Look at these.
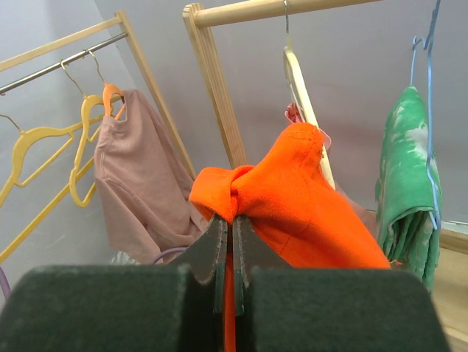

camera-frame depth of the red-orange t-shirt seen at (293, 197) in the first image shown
0.136 metres
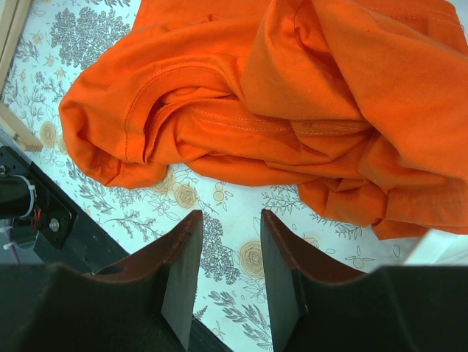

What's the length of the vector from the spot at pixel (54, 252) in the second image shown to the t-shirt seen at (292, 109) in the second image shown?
0.430 metres
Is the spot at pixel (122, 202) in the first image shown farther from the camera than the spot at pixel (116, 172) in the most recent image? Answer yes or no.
yes
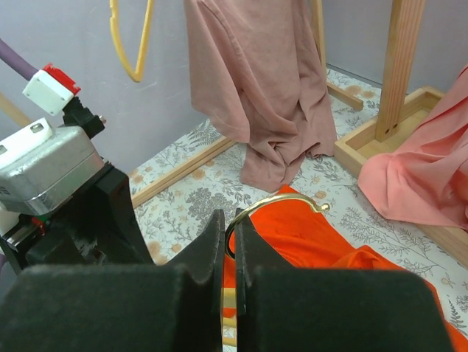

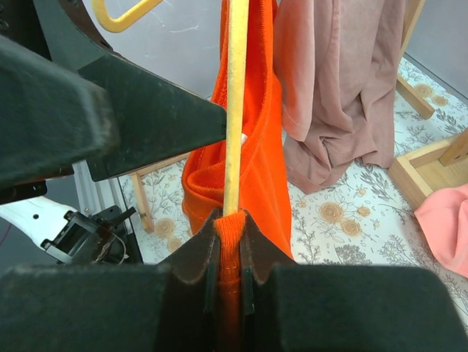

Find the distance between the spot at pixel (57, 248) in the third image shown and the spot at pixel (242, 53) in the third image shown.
0.382 metres
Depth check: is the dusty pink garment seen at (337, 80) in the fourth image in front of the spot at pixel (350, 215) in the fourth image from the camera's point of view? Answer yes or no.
yes
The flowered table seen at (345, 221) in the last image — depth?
0.499 metres
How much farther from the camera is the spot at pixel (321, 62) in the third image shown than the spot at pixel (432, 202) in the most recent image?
0.257 metres
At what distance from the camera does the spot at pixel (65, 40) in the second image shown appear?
0.402 metres
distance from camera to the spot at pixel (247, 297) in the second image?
0.307 metres
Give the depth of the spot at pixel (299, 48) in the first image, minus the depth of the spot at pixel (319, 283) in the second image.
0.585 metres
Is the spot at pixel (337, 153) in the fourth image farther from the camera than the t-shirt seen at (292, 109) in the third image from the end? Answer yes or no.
yes
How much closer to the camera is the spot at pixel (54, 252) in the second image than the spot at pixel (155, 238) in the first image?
0.273 metres
